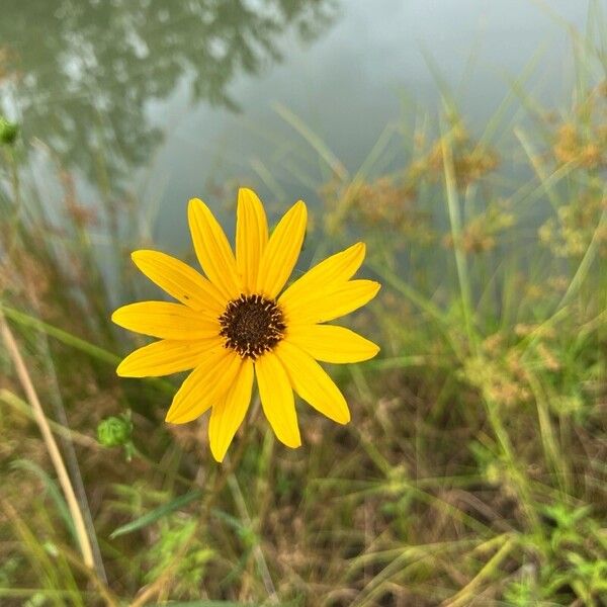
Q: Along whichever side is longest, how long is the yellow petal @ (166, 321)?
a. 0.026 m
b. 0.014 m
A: a. 0.026 m
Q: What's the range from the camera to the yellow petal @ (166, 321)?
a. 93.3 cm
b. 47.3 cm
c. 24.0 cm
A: c. 24.0 cm
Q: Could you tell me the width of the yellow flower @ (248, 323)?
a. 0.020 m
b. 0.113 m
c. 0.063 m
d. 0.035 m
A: c. 0.063 m
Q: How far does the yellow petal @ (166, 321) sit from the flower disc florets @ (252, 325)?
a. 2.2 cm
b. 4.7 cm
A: a. 2.2 cm
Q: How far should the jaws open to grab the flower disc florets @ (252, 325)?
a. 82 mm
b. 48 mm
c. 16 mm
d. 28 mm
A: c. 16 mm
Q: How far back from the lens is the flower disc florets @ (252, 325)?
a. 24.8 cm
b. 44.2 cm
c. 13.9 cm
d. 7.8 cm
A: a. 24.8 cm
